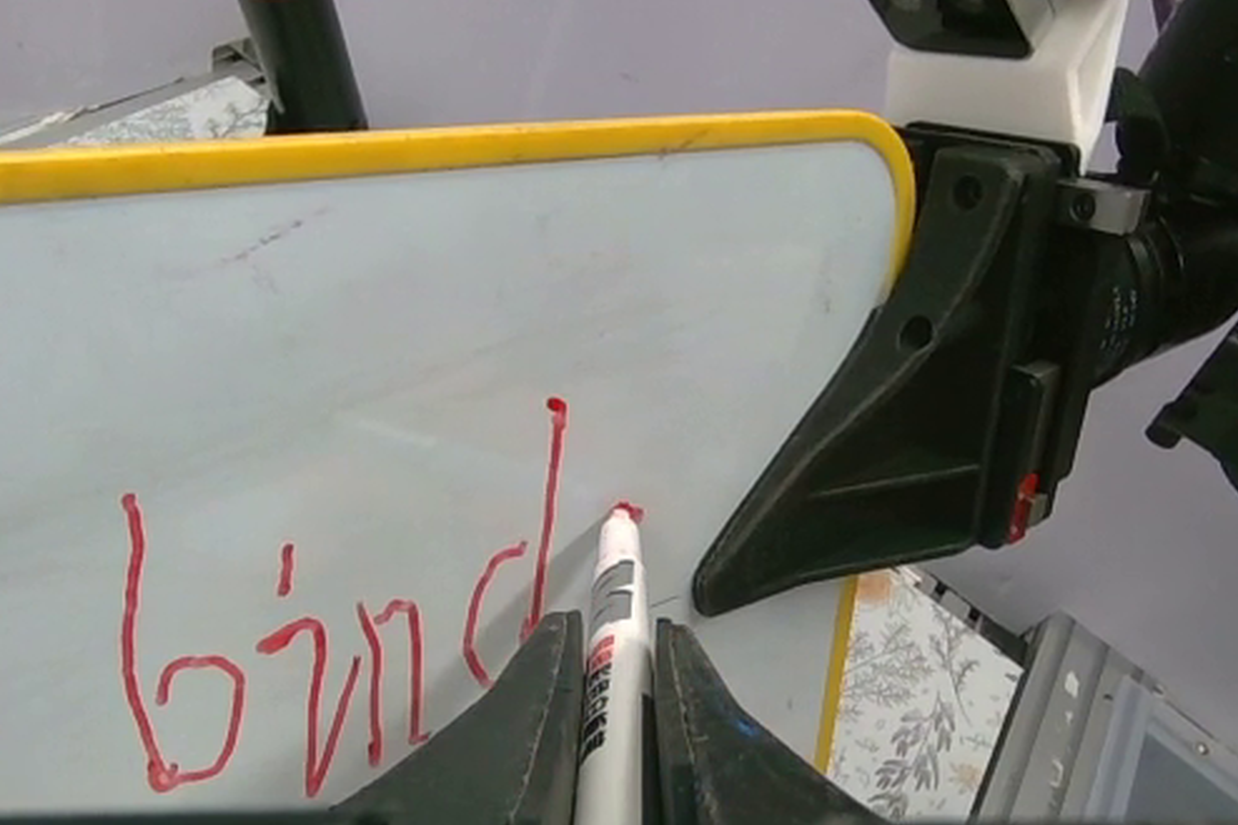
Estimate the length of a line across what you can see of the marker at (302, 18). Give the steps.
Physical size: about 3.2 cm
Endpoints: (250, 33), (335, 10)
Size in pixels = sqrt((335 - 250)^2 + (33 - 10)^2) = 88 px
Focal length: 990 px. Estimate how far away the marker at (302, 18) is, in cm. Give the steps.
Depth = focal length * physical size / size in pixels = 990 * 3.2 / 88 = 36.0 cm
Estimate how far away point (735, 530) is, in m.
0.233
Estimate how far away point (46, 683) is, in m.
0.152
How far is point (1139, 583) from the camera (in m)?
0.655
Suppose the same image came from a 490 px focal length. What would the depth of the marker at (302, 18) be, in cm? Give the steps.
Depth = focal length * physical size / size in pixels = 490 * 3.2 / 88 = 17.8 cm
